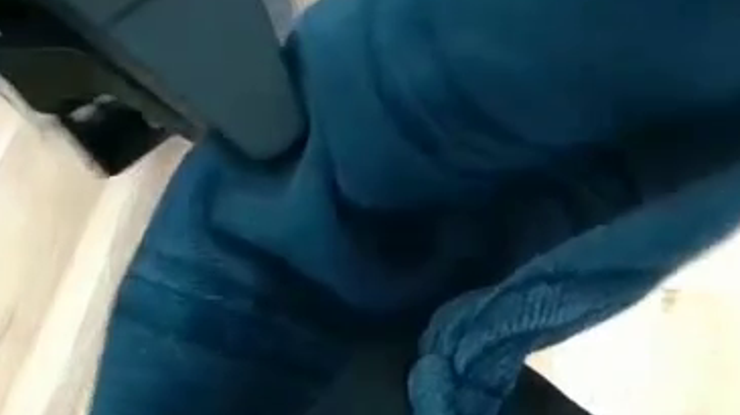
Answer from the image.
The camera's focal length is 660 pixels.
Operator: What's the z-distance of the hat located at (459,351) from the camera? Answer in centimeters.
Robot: 7.8
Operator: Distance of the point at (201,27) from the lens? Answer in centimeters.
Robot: 11.4
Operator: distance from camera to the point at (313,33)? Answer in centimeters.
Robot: 10.7
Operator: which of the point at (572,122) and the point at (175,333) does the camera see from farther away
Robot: point at (175,333)
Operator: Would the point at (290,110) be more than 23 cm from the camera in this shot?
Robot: No.
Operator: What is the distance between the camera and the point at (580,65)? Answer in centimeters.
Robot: 7.9
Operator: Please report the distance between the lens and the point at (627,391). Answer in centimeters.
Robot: 29.5
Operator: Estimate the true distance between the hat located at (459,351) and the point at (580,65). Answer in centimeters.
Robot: 3.7
